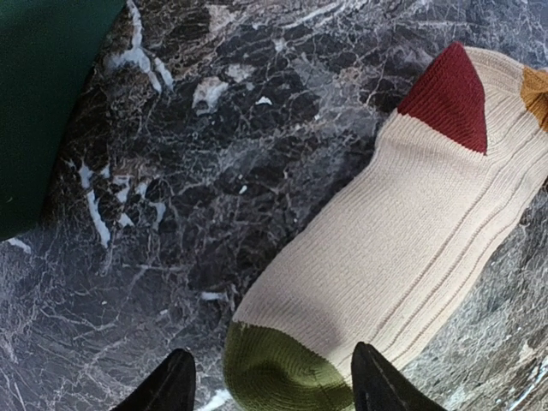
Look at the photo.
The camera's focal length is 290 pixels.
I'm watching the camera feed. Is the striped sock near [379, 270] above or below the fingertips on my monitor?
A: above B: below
A
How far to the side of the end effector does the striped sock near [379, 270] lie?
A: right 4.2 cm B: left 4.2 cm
A
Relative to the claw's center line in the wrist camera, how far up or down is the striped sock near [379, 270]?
up 1.7 cm
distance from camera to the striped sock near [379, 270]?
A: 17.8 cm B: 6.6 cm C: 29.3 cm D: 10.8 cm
D
